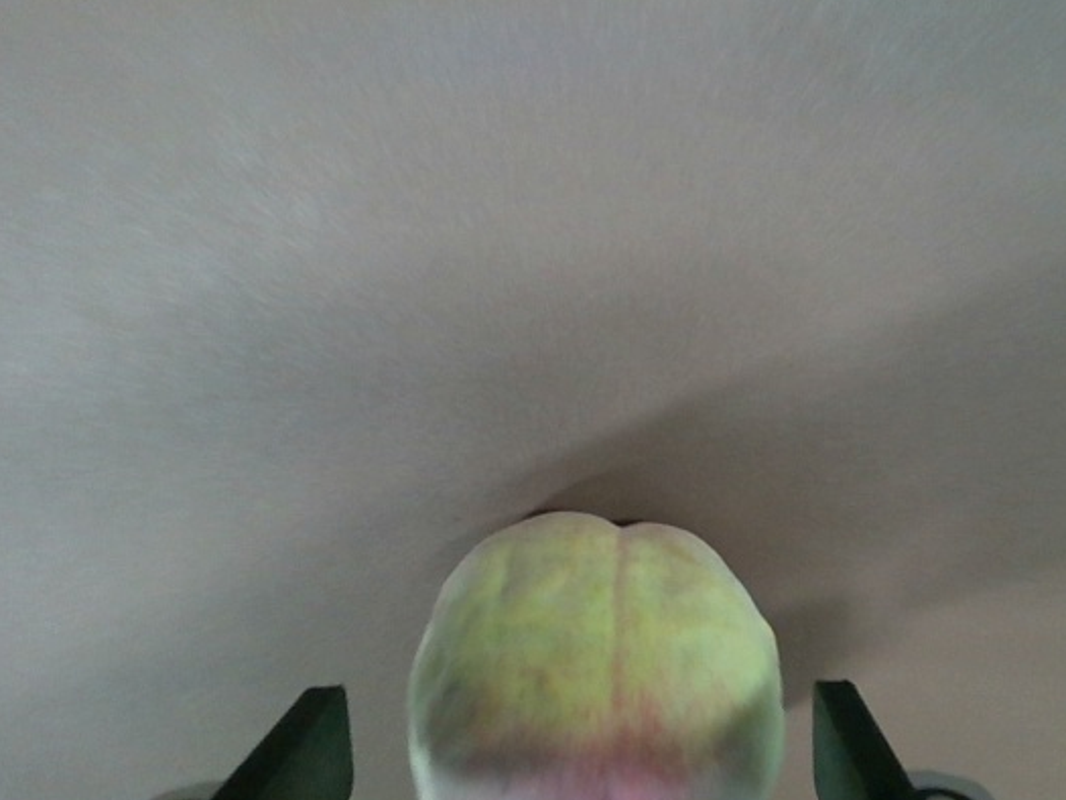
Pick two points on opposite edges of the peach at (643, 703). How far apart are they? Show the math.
Physical size ≈ 6.8 cm
Opposite edges: (409, 703), (780, 703)
Size in pixels = 780 - 409 = 371 px
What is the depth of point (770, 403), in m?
0.169
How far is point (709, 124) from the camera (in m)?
0.151
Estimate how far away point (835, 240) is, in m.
0.157
